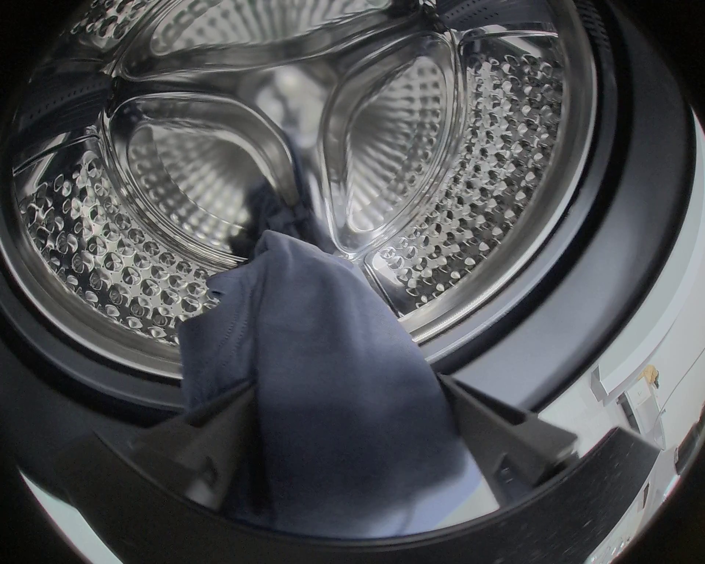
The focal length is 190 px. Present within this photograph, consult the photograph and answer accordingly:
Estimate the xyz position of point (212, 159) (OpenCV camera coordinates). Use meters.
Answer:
(-0.178, -0.155, 0.183)

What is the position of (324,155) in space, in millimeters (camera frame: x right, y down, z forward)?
(-35, -158, 212)

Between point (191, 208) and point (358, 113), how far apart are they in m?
0.251

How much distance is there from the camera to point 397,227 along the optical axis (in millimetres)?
329

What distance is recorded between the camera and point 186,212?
198 mm

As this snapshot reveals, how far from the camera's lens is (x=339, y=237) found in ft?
0.994

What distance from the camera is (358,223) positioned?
1.018ft

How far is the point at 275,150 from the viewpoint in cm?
19.5

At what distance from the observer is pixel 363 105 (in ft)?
0.600

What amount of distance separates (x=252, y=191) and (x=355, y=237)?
174mm

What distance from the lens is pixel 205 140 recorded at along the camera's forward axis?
0.164 metres

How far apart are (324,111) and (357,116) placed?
0.042m

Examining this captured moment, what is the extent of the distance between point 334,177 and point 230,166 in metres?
0.139

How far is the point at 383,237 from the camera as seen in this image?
33.6cm

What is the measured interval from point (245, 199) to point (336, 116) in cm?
16.0

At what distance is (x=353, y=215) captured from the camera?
0.298 meters

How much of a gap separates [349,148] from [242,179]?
14.6 cm

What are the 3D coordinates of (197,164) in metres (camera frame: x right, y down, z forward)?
(-0.199, -0.150, 0.179)
